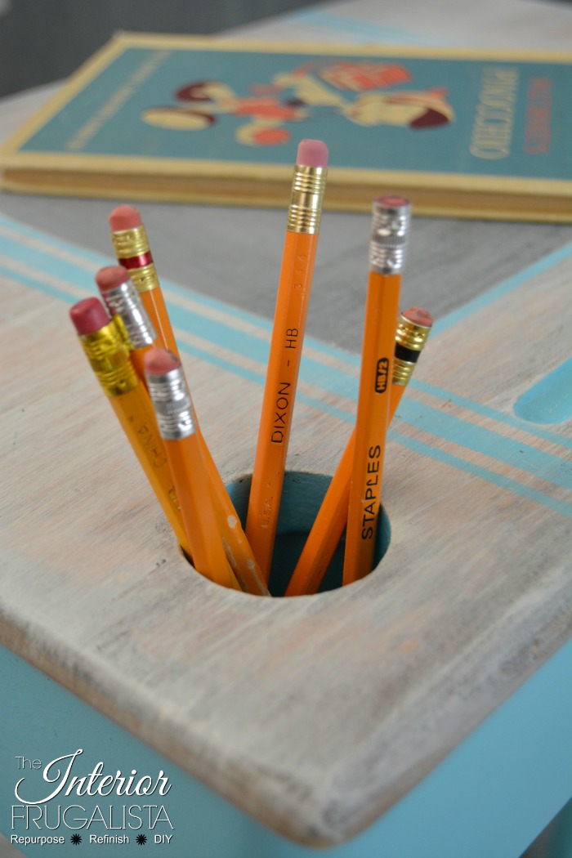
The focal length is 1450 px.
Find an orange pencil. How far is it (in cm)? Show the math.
Position in the image: (288, 349)
Opposite edges: (266, 579), (315, 140)
Size in the image = √((315 − 266)² + (579 − 140)²) = 442 px
Physical size ≈ 10.3 cm
Depth = focal length × physical size ÷ size in the image = 1450 × 10.3 ÷ 442 = 33.8 cm
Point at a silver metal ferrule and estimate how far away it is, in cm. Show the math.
Position in the image: (388, 234)
Opposite edges: (385, 273), (393, 196)
Size in the image = √((393 − 385)² + (273 − 196)²) = 77 px
Physical size ≈ 1.5 cm
Depth = focal length × physical size ÷ size in the image = 1450 × 1.5 ÷ 77 = 28.2 cm
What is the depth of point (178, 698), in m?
0.298
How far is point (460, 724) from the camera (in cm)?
29.4
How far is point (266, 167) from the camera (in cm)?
50.5
